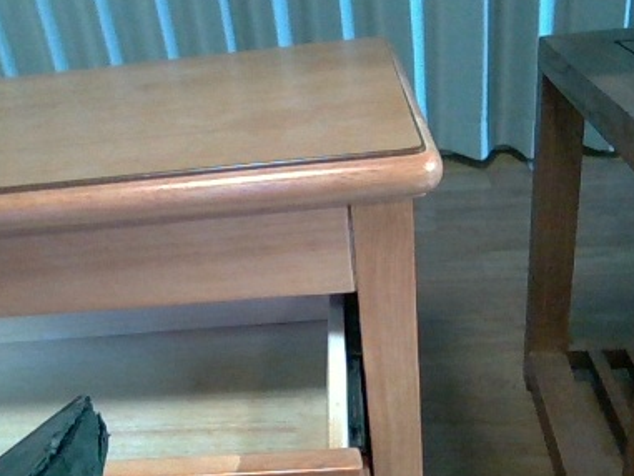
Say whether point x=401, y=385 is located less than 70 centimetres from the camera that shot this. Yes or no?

Yes

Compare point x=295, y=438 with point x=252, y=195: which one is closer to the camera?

Point x=252, y=195

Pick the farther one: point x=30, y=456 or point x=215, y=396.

Point x=215, y=396

